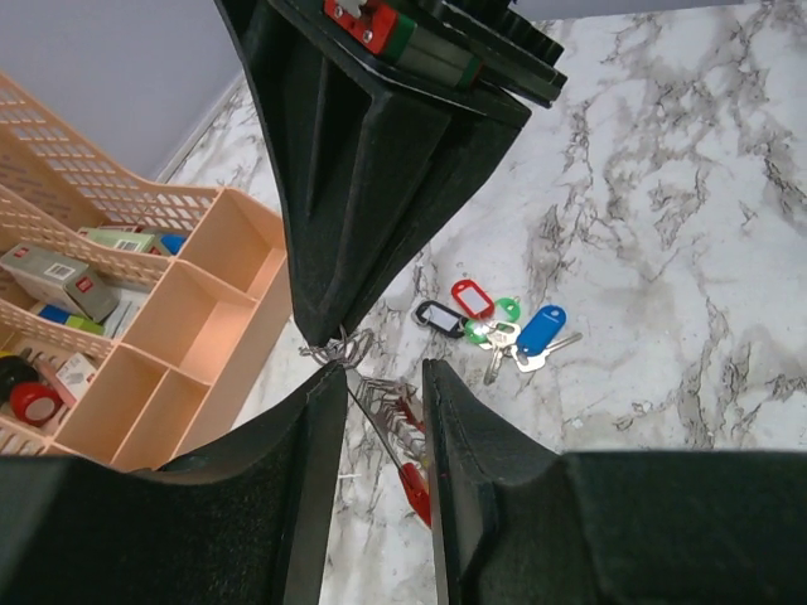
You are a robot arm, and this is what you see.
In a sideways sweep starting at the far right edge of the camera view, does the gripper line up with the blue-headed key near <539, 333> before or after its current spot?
before
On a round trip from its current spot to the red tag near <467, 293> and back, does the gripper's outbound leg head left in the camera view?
no
